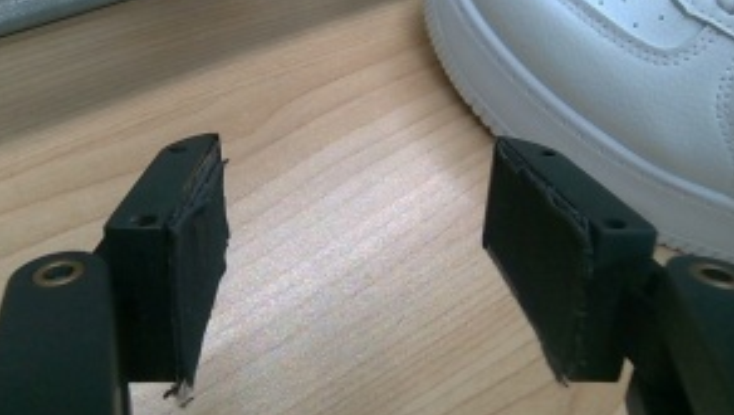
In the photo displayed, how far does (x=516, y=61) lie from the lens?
0.193 meters

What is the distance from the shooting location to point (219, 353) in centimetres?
14.9

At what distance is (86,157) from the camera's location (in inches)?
6.55

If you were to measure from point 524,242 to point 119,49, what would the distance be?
16.1cm

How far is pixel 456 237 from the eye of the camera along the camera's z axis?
0.612ft

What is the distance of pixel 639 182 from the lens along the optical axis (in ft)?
0.623

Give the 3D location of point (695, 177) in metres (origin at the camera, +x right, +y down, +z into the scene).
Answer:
(0.105, -0.010, 0.183)

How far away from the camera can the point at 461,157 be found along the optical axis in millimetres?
204

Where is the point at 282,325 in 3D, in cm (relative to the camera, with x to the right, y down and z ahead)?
(-2.5, 3.4, 15.7)

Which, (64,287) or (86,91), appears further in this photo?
(86,91)

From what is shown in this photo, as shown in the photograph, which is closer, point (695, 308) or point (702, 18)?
point (695, 308)

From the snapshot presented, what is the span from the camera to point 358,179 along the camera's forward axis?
188 mm

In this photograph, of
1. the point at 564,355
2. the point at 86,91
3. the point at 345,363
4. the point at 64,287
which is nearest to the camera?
the point at 64,287

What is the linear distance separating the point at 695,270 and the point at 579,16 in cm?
13.0

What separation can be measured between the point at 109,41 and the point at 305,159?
85 millimetres

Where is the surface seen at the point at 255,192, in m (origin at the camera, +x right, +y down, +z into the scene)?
(-0.037, -0.005, 0.175)

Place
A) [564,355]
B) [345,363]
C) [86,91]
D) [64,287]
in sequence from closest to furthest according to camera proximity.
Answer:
[64,287] < [564,355] < [345,363] < [86,91]

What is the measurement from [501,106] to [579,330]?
0.130 meters

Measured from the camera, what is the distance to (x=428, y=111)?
21.1cm

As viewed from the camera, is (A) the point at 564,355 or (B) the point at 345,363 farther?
(B) the point at 345,363

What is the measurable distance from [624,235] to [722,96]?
0.123 metres

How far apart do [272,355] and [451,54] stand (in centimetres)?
12.9

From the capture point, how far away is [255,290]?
0.525 feet
